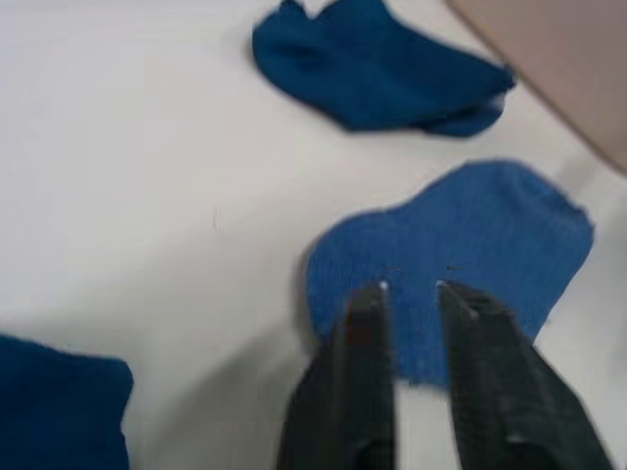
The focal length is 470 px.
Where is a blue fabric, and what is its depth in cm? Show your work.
Position in the image: (351, 62)
Edges: (275, 11), (481, 130)
Apparent size = √((481 - 275)² + (130 - 11)²) = 238 px
True size ≈ 13.6 cm
Depth = focal length · true size / apparent size = 470 · 13.6 / 238 = 26.9 cm
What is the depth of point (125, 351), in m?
0.128
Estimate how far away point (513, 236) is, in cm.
22.4
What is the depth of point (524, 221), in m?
0.232
